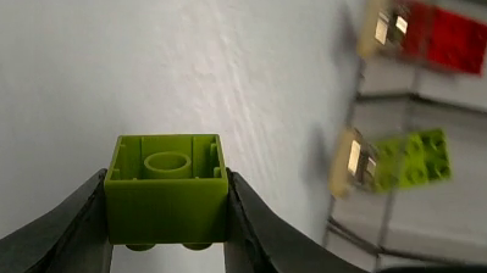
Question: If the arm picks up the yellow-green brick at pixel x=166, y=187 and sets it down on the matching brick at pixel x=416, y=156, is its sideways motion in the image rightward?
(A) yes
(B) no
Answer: (A) yes

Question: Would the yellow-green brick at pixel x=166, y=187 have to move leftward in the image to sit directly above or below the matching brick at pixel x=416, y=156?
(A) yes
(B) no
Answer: (B) no

